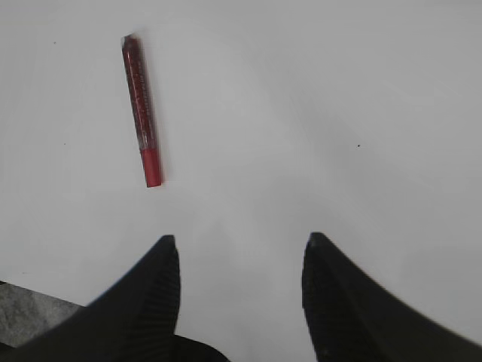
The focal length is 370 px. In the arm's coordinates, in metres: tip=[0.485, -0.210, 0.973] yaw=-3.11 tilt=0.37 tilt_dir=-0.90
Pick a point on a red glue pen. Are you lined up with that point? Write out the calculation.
Red glue pen: at (142, 109)
Where the gripper would land: (286, 168)
Error right in the picture ≈ -0.121 m
Error up in the picture ≈ 0.048 m
Picture right, in the arm's axes = (cos(yaw), sin(yaw)) = (cos(-3.11), sin(-3.11)) = (-1.000, -0.032)
Picture up, in the arm's axes = (-sin(yaw), cos(yaw)) = (0.032, -1.000)
Move = error right * picture right + error up * picture up = -0.121 * (-1.000, -0.032) + 0.048 * (0.032, -1.000) = (0.123, -0.044) m
New position = tip + move = (0.485, -0.210) + (0.123, -0.044) = (0.608, -0.254) m
Length of the move = sqrt(0.123^2 + (-0.044)^2) = 0.131 m
Lined up (within 0.02 m)? 0.131 >= 0.02, so no
